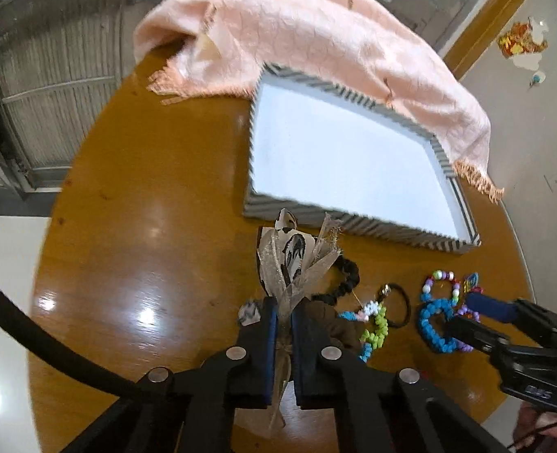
<question>what depth is the surface at column 359, row 284 at
Report lengths in metres. Roughly is fine. Number only.</question>
<answer>0.22</answer>
<question>Could you check which is nearer to the camera, the surface at column 448, row 52 or the surface at column 219, row 387?</question>
<answer>surface at column 219, row 387</answer>
<question>farther from camera: the surface at column 170, row 367 or the surface at column 462, row 269?</question>
<answer>surface at column 462, row 269</answer>
<question>From where this photo was taken, how far away is the surface at column 158, row 277? Report lengths in metres. Roughly is fine. Number only.</question>
<answer>0.17</answer>
<question>Give the depth of the surface at column 170, row 117 relative to the camera. Report lengths in metres. Roughly is fine. Number only.</question>
<answer>0.25</answer>
